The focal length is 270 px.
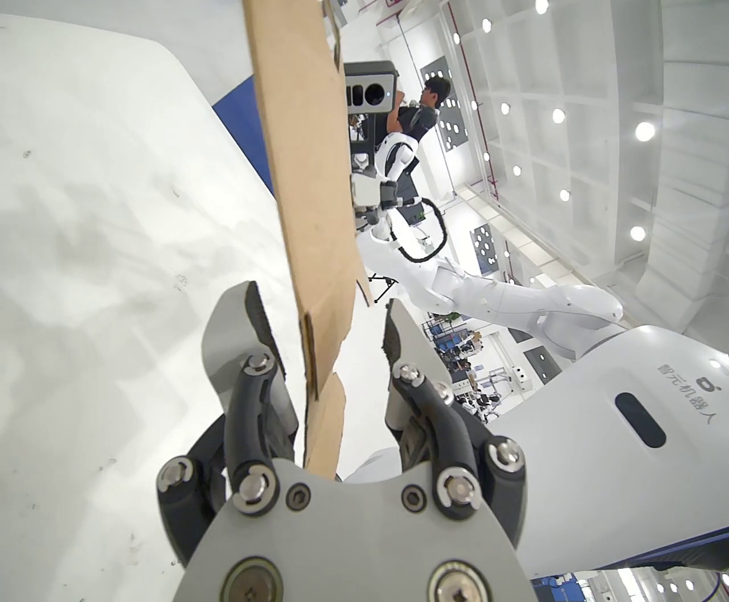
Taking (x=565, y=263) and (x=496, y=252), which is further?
(x=496, y=252)

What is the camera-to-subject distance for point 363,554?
49 millimetres

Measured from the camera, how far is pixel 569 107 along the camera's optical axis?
3803mm

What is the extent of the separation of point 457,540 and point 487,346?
6740mm

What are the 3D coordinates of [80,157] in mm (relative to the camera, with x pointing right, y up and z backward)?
(-271, 149, -246)

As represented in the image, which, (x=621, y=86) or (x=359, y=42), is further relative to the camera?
(x=359, y=42)

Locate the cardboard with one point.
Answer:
(300,143)

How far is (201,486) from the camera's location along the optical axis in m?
0.065

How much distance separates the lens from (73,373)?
183mm

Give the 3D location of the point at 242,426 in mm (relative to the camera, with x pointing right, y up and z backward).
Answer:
(-30, -31, -71)

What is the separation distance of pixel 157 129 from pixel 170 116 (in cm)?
5.8

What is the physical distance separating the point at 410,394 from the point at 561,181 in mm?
6358

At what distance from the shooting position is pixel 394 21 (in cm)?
523.5

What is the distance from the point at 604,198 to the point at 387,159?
159.16 inches

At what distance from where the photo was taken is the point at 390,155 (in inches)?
87.31

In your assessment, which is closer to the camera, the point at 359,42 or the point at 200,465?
the point at 200,465

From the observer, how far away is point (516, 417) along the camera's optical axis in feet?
1.383

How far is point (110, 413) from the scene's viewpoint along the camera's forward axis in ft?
0.639
